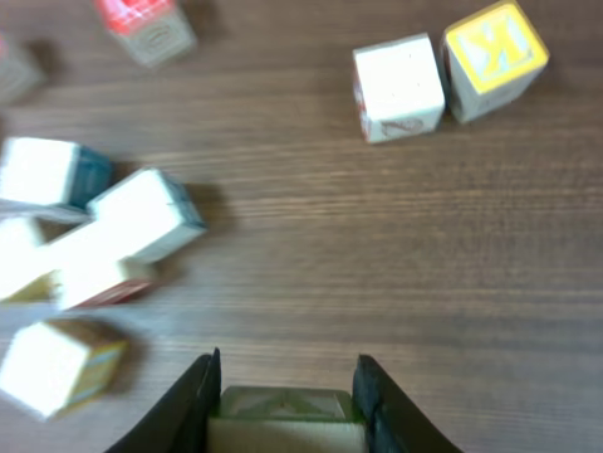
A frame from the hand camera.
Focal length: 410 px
What distance separates the plain-faced cube at pixel x=400, y=88 from the point at x=549, y=215, in cm?
Approx. 9 cm
distance from camera to the point at x=549, y=215, in cm?
Approx. 18 cm
Is the plain-faced cube at pixel x=400, y=88 farther from the camera than the point at x=261, y=215?
No
